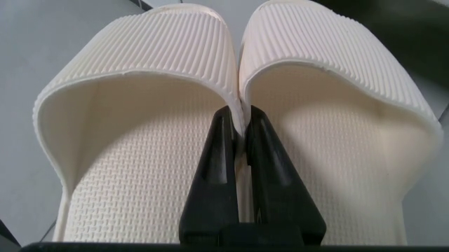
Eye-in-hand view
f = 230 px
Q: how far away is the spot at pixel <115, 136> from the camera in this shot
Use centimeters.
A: 19.3 centimeters
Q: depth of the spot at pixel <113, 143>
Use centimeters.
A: 19.3 centimeters
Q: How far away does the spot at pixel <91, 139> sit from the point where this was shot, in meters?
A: 0.207 meters
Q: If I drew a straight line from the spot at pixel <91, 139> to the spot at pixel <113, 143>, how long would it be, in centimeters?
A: 3.0 centimeters
